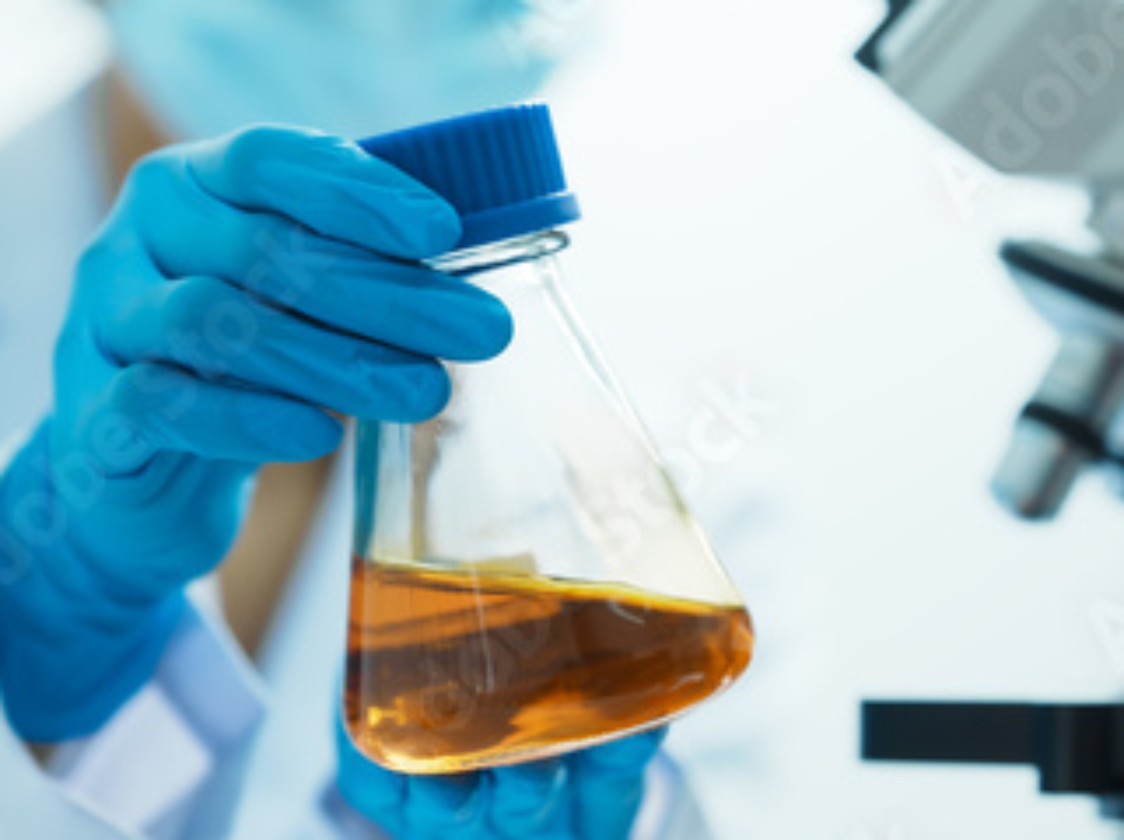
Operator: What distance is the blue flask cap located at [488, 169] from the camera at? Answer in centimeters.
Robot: 57.9 centimeters
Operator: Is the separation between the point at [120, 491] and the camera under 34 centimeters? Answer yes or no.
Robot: no
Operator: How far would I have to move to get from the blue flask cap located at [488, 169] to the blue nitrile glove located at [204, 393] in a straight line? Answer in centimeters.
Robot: 11.5 centimeters
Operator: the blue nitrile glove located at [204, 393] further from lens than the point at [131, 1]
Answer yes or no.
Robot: no
